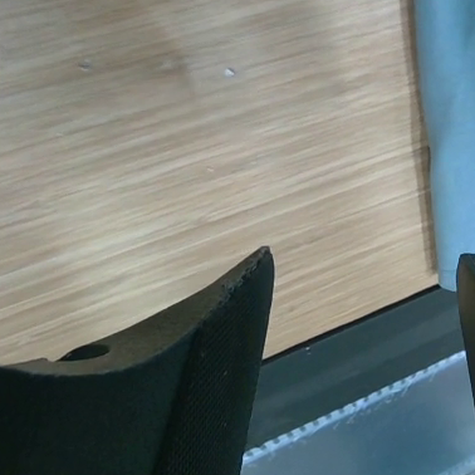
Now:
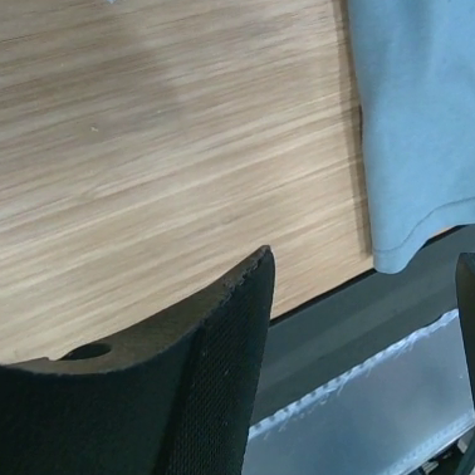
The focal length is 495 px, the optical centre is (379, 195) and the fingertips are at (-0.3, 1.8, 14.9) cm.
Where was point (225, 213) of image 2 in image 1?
[308, 234]
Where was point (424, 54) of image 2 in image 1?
out of view
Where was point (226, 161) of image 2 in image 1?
[312, 193]
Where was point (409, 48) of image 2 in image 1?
[472, 101]
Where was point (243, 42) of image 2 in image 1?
[329, 98]
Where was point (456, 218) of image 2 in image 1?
out of view
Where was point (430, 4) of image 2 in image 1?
out of view
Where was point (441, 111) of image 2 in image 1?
out of view
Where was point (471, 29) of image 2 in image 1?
out of view
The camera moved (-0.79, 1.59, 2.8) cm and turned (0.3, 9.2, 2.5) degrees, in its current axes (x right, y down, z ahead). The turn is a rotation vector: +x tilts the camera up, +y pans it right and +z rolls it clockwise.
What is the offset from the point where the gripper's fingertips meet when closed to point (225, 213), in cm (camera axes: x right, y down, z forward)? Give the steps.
Same point in image 1: (308, 234)
Lens distortion: small
With the camera's turn undone = (308, 234) rotated by (-0.3, -9.2, -2.5) degrees = (226, 243)
Disparity in y = 243 − 213 = 30 px
Pixels from centre = 243 − 195 = 48 px
Depth = (focal length × move down − pixels from centre × move ahead) ÷ disparity = (495 × 1.59 − 48 × 2.8) ÷ 30 = (787.05 − 134.4) ÷ 30 = 652.65 ÷ 30 = 21.8 cm
Right of the camera = (x − centre x) × depth ÷ focal length = (225 − 379) × 21.8 ÷ 495 = -6.8 cm
Down from the camera = (y − centre y) × depth ÷ focal length = (213 − 195) × 21.8 ÷ 495 = 0.8 cm
Offset = (right, down, depth) − fingertips = (-6.8, 0.8, 21.8) − (-0.3, 1.8, 14.9) = (-6.5, -1.0, 6.9) cm
Would closing now pinch that exact spot? no
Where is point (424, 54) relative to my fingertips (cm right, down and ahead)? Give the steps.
Same point in image 1: out of view, so can't triangulate
Estimated depth ≈ 20.6 cm
Right of the camera = (x − centre x) × depth ÷ focal length = (424 − 379) × 20.6 ÷ 495 = 1.9 cm
Down from the camera = (y − centre y) × depth ÷ focal length = (54 − 195) × 20.6 ÷ 495 = -5.9 cm
Offset = (right, down, depth) − fingertips = (1.9, -5.9, 20.6) − (-0.3, 1.8, 14.9) = (2.2, -7.7, 5.7) cm
Would closing now pinch that exact spot? no
